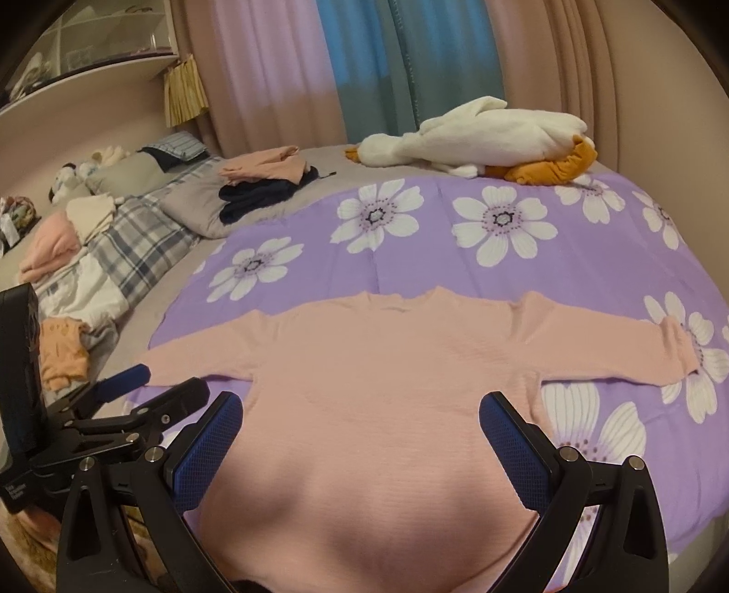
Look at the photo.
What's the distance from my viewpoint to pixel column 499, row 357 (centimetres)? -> about 32.0 cm
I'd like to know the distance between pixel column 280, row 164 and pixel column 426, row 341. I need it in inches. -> about 28.3 in
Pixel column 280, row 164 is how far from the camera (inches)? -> about 31.1 in
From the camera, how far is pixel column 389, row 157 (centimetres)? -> about 88.8 cm
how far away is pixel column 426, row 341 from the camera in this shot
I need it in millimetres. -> about 371 mm
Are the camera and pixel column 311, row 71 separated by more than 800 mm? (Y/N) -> Y
